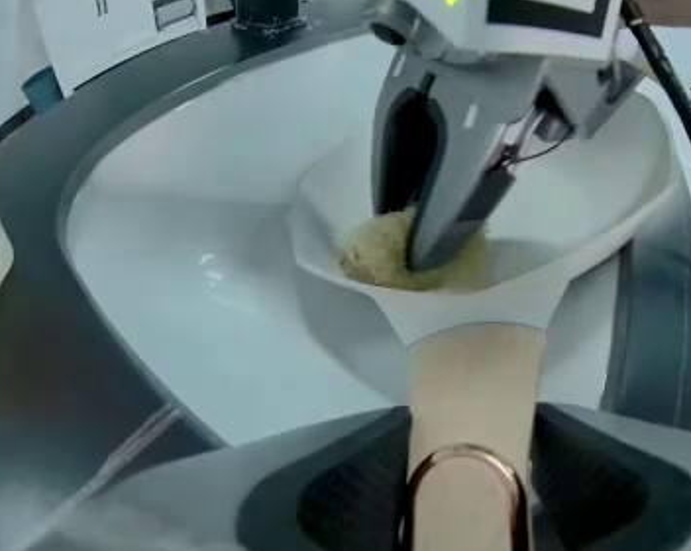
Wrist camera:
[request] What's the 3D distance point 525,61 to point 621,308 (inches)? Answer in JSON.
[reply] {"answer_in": 5.8}
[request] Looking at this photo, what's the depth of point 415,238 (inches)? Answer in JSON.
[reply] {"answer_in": 5.8}
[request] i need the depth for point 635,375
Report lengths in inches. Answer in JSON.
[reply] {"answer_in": 3.8}
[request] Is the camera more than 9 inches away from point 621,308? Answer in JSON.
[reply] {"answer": false}
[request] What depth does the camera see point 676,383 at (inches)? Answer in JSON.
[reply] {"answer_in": 3.4}
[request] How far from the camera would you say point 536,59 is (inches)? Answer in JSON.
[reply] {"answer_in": 2.7}
